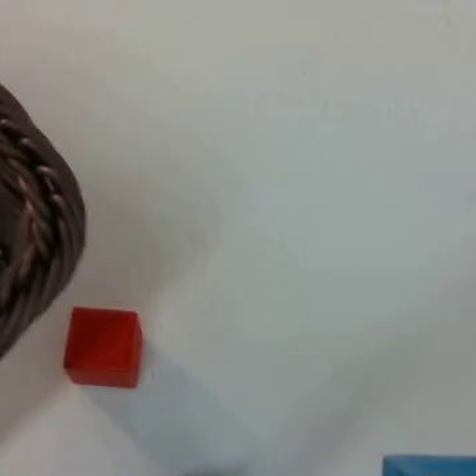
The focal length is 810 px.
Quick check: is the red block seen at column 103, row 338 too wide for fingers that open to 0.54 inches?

yes

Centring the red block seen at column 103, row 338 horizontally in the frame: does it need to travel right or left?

right

